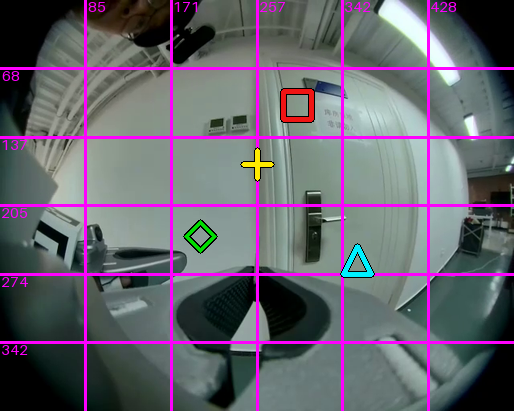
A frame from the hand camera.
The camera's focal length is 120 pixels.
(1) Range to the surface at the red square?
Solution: 49.4cm.
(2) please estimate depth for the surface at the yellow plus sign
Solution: Somewhere near 50.0cm.
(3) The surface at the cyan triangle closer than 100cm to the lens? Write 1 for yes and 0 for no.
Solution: 1
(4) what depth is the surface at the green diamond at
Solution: Around 50.9cm.
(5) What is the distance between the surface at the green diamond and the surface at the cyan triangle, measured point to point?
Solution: Around 79.3cm.
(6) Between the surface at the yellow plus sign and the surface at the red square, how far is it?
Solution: They're about 38.4cm apart.
